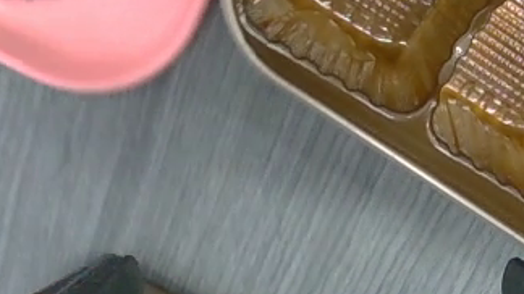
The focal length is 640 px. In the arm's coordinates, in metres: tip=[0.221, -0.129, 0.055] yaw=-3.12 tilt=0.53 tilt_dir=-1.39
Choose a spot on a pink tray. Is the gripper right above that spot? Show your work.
Pink tray: at (109, 34)
Spot straight below the gripper: (334, 205)
Offset right in the picture ≈ -0.060 m
Offset up in the picture ≈ 0.049 m
Picture right, in the arm's axes = (cos(yaw), sin(yaw)) = (cos(-3.12), sin(-3.12)) = (-1.000, -0.022)
Picture up, in the arm's axes = (-sin(yaw), cos(yaw)) = (0.022, -1.000)
Move = offset right × picture right + offset up × picture up = -0.060 × (-1.000, -0.022) + 0.049 × (0.022, -1.000) = (0.061, -0.048) m
New position = tip + move = (0.221, -0.129) + (0.061, -0.048) = (0.282, -0.177) m
Length of the move = √(0.061² + (-0.048)²) = 0.078 m
Lined up (within 0.02 m)? 0.078 ≥ 0.02, so no
